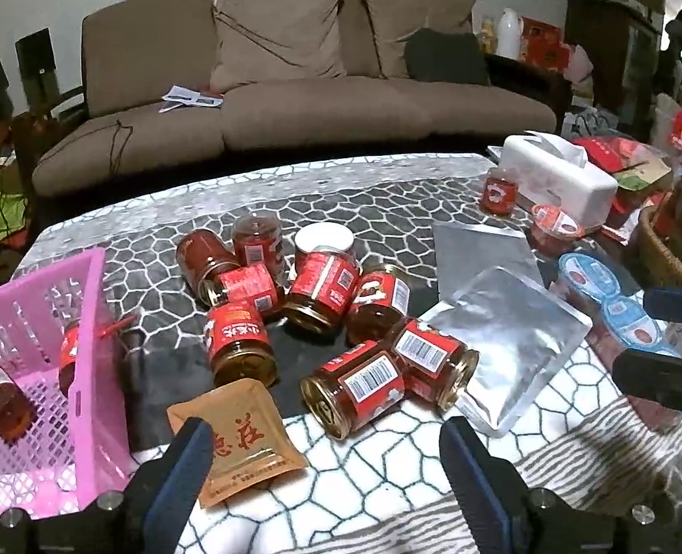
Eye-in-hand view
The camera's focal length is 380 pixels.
Q1. Give a pixel on a brown sachet, and its distance along the optical axis in millimeters. Answer "null" if you can't see it.
A1. (240, 447), 202 millimeters

Q2. Give the pixel coordinates of a brown sofa. Answer "null" if you can't see it.
A2. (298, 94)

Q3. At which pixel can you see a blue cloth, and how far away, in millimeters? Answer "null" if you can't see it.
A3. null

